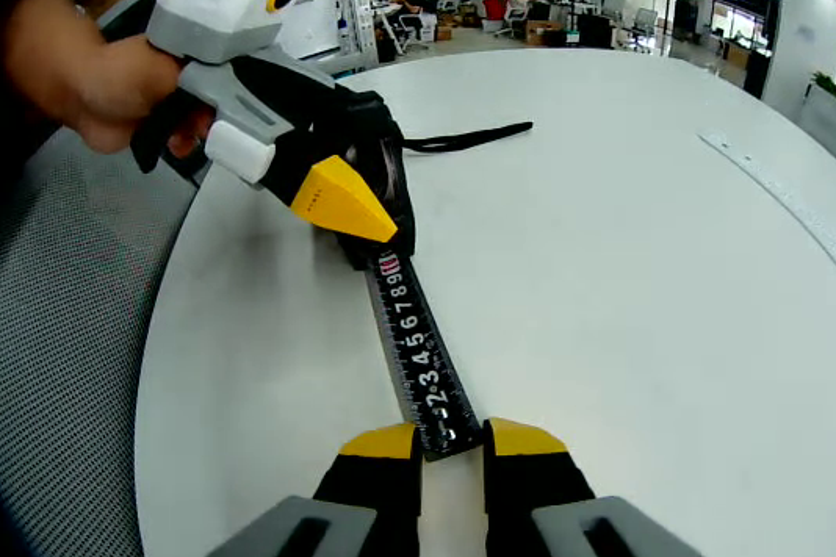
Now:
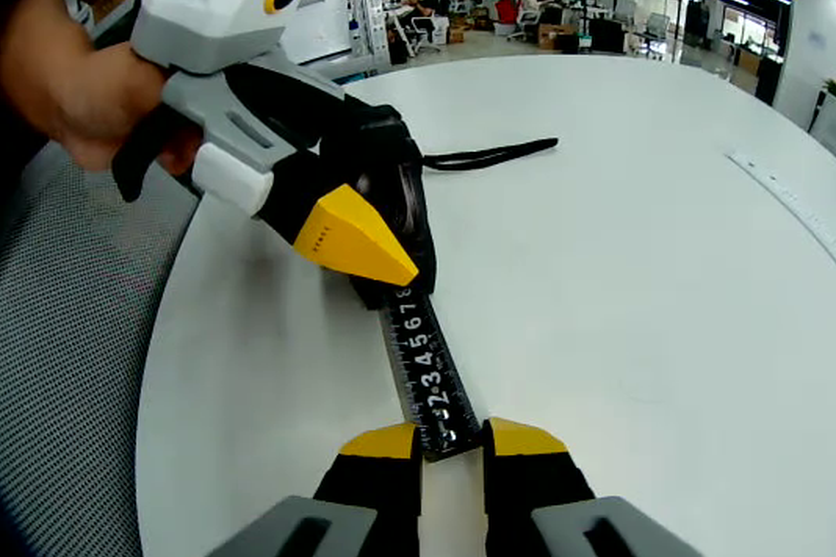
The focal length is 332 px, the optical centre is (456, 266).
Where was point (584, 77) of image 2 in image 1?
[570, 70]
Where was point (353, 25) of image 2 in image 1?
[341, 24]
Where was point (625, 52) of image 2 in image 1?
[613, 47]
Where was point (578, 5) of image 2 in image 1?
[566, 1]
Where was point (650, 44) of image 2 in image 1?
[638, 39]
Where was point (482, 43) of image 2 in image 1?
[470, 39]
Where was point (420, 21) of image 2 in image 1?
[408, 18]
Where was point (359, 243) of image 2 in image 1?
[347, 203]
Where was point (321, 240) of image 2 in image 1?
[315, 201]
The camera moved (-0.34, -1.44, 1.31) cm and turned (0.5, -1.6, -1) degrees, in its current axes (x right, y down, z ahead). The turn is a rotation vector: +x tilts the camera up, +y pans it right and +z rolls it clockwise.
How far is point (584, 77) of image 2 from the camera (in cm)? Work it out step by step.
Match in image 1: (570, 70)
Lens distortion: too large to triangulate
Estimated depth ≈ 43.9 cm
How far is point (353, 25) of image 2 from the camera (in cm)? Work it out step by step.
Match in image 1: (341, 24)
Lens distortion: too large to triangulate
Estimated depth ≈ 95.1 cm
